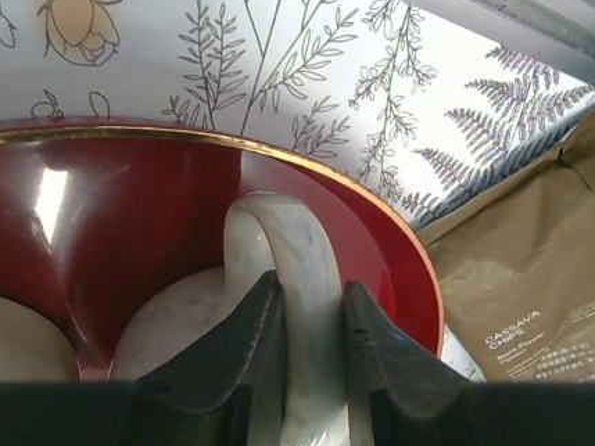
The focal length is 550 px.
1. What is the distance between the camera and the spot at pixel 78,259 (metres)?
around 0.165 m
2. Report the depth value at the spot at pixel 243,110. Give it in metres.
around 0.165 m
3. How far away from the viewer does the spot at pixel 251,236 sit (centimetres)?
around 14.6 cm
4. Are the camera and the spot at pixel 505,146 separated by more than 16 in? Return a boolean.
false
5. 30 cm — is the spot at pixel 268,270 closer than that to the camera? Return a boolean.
true
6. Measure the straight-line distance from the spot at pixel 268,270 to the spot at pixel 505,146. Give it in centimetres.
around 13.3 cm
